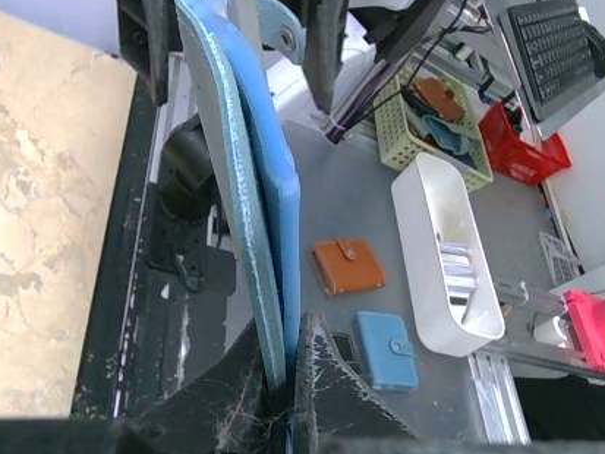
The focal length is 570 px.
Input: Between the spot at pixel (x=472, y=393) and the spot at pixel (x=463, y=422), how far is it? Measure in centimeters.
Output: About 5.6 centimeters.
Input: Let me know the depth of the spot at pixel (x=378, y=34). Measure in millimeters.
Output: About 618 millimeters.
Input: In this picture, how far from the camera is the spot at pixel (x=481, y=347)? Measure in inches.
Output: About 33.8 inches.
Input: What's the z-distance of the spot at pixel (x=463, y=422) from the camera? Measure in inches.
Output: About 30.5 inches.
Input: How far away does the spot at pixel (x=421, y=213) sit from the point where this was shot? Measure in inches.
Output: About 35.2 inches.
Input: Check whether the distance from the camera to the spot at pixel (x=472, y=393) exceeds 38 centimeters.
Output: Yes.
